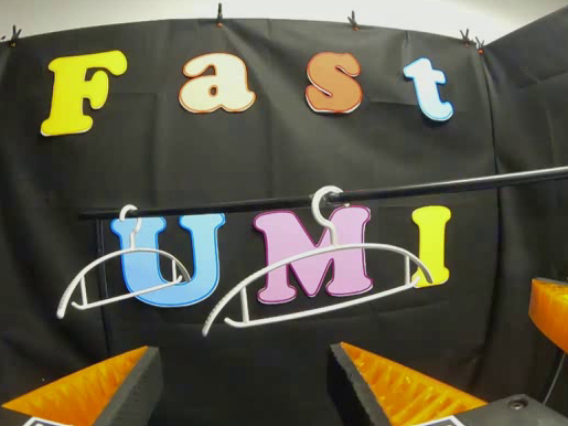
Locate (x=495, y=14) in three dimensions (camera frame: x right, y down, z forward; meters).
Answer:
(1.266, -1.233, 1.442)

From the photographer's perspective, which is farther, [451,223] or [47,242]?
[451,223]

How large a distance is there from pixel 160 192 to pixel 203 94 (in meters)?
0.368

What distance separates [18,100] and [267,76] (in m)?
0.853

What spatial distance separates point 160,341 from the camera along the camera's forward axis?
90.9 cm

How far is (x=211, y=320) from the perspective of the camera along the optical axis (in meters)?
0.435

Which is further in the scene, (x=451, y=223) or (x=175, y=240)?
(x=451, y=223)

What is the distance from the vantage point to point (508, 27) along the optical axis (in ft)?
4.767

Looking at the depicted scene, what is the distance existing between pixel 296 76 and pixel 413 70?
460 millimetres

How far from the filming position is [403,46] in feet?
3.821

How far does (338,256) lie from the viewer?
3.257 ft

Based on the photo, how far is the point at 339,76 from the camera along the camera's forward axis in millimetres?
1098

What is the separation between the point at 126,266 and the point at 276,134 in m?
0.624

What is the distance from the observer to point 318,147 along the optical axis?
41.40 inches

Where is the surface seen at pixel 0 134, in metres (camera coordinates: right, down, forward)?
(-0.914, -0.275, 0.842)

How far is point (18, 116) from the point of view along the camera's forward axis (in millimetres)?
863
